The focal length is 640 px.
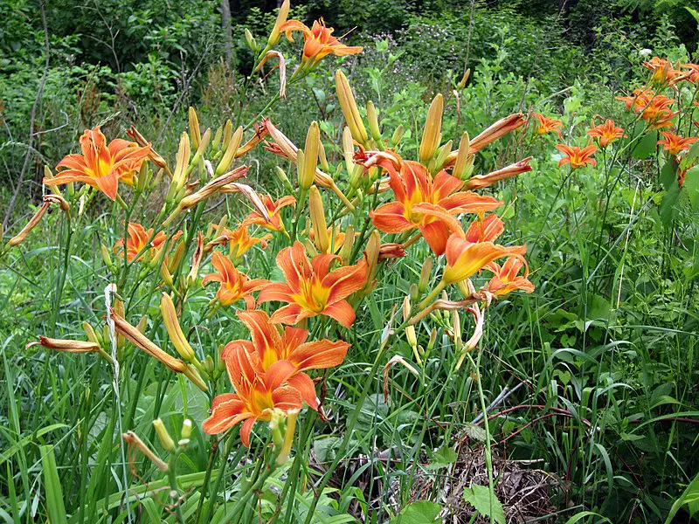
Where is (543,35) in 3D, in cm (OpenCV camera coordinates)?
(305, -355, 1007)

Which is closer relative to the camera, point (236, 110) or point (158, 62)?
point (236, 110)

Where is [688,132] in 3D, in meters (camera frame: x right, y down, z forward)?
(1.58, -0.61, 3.00)

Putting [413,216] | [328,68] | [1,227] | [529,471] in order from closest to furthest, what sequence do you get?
[413,216] < [1,227] < [529,471] < [328,68]

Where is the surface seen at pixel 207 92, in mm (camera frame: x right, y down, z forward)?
(-1250, -1496, 5660)

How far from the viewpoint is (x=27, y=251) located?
316cm

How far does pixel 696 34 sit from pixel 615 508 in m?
14.6

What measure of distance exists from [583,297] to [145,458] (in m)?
1.42

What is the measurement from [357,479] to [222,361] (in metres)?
1.29

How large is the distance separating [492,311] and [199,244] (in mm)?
1346

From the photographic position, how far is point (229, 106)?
16.7ft

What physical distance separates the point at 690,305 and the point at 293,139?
3116mm

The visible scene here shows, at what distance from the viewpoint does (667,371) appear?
6.24 feet

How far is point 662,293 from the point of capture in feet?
6.21

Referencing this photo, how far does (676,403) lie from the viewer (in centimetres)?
167

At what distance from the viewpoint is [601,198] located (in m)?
2.46

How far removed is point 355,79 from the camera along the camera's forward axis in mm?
5703

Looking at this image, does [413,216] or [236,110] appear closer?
[413,216]

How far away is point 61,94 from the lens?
6102 millimetres

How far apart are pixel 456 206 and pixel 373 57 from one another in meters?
5.75

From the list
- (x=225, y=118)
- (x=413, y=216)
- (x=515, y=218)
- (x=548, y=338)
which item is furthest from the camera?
(x=225, y=118)

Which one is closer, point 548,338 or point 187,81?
point 548,338

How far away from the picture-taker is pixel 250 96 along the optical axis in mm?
5879
